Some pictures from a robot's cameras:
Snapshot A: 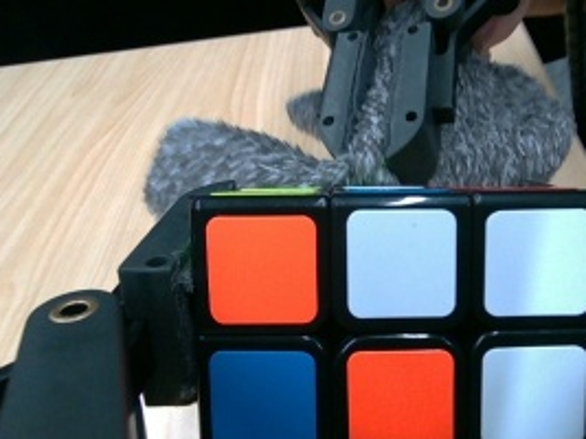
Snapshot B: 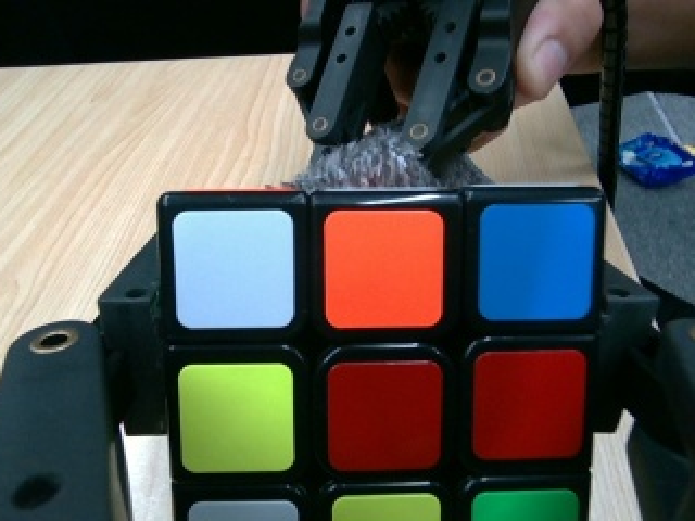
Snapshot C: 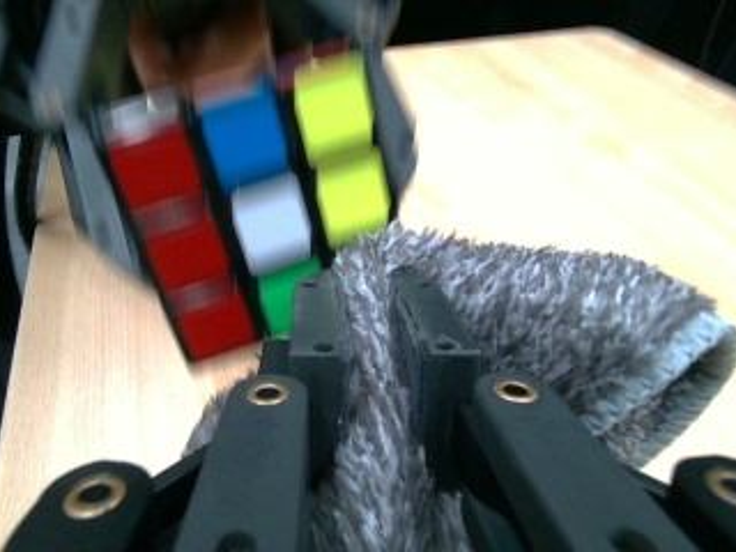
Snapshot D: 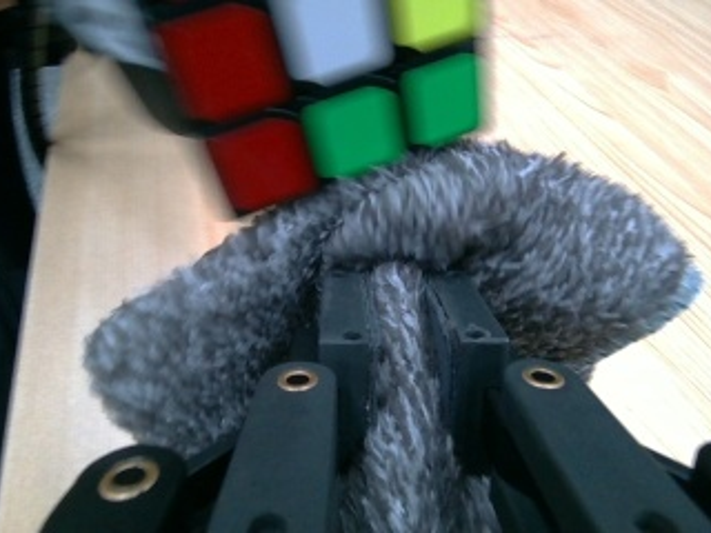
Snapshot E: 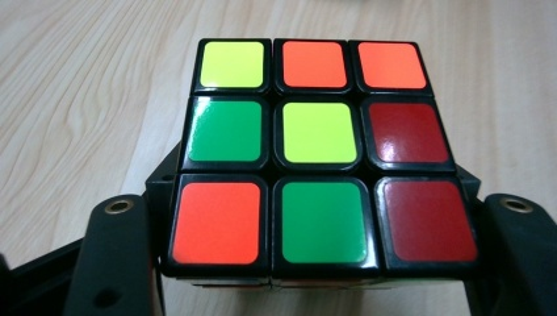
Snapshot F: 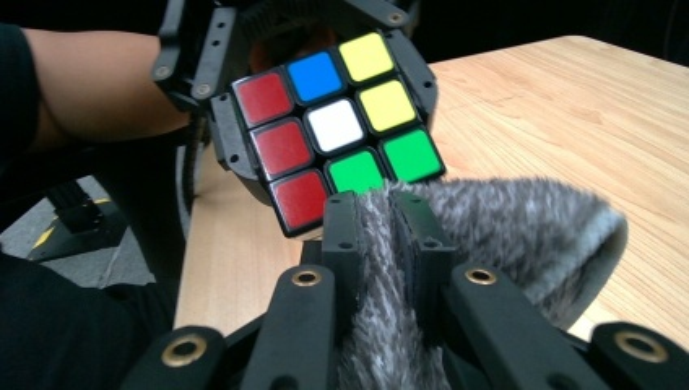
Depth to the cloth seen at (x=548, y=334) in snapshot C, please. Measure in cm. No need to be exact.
9
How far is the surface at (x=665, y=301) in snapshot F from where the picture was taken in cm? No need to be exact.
21
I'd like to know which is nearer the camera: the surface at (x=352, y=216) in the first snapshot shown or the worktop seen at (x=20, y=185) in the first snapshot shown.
surface at (x=352, y=216) in the first snapshot shown
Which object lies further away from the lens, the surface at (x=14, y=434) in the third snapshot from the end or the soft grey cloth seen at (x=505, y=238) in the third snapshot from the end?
surface at (x=14, y=434) in the third snapshot from the end
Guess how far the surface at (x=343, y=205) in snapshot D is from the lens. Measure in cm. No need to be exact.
10
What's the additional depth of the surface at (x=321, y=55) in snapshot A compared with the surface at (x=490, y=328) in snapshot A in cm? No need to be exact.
36
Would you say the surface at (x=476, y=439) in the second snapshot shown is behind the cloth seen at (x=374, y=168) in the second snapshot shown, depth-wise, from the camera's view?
no
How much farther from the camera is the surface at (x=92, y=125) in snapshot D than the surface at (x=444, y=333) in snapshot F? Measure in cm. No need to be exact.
22
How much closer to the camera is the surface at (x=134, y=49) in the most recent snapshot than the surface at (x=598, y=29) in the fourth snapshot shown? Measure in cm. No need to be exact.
11
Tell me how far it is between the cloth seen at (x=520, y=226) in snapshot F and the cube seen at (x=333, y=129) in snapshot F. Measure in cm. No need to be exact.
7
